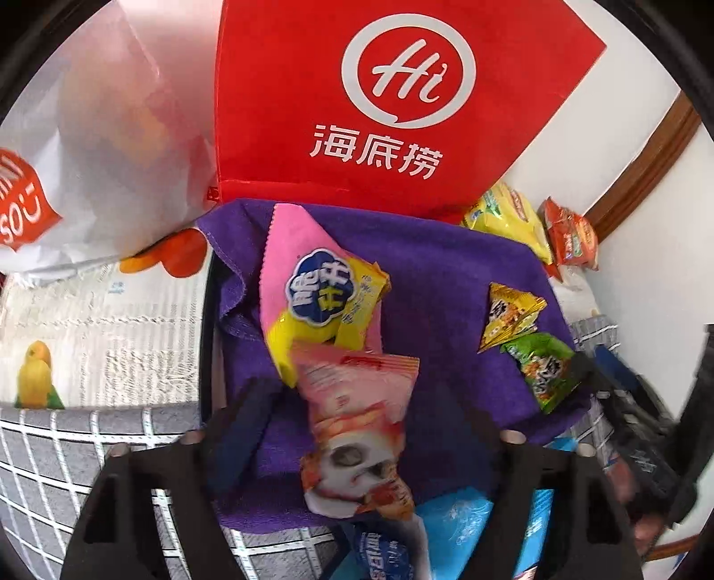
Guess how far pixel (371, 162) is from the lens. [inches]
6.9 in
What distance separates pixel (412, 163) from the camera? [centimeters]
17.8 cm
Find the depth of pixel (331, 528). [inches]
5.1 in
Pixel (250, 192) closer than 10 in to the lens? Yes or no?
Yes
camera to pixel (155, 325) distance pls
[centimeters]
15.7 cm
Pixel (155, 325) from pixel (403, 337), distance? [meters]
0.182 m
